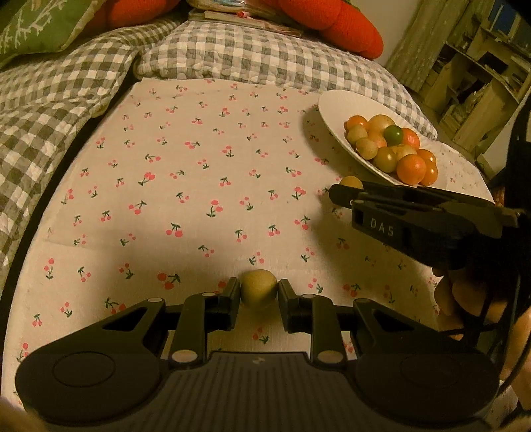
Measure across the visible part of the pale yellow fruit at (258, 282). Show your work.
Physical size ≈ 2.3 cm
Edges: (257, 269), (260, 306)
Apparent size = √((260 − 257)² + (306 − 269)²) = 37 px
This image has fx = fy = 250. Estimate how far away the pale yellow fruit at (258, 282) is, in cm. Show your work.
Depth = focal length × physical size ÷ apparent size = 250 × 2.3 ÷ 37 = 15.5 cm
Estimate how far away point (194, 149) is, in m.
0.256
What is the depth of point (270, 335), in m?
0.170
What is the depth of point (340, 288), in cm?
20.1
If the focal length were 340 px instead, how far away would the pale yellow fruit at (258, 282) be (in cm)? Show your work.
Depth = focal length × physical size ÷ apparent size = 340 × 2.3 ÷ 37 = 21.1 cm
